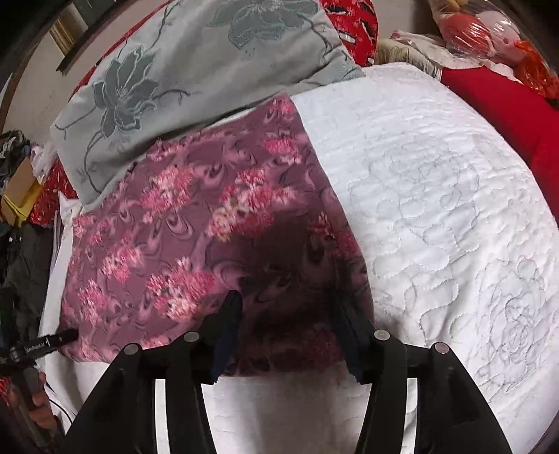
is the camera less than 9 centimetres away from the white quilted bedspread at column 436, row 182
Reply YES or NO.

NO

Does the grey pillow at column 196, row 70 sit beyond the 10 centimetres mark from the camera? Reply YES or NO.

YES

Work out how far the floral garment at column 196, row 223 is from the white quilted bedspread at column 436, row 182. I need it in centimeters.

approx. 20.1 centimetres

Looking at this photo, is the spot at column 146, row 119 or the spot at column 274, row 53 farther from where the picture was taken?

the spot at column 146, row 119

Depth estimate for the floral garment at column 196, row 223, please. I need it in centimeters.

approx. 17.2 centimetres

